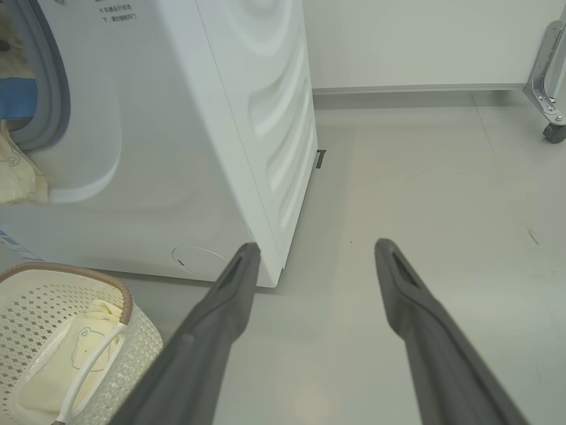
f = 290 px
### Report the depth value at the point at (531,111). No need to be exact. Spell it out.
seventy-three centimetres

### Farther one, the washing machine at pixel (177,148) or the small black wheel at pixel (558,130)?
the small black wheel

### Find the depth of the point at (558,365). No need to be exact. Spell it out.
thirty-five centimetres

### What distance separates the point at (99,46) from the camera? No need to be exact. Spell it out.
twenty-four centimetres

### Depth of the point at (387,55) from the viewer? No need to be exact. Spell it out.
seventy-two centimetres

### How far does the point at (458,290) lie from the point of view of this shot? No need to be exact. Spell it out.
forty-five centimetres

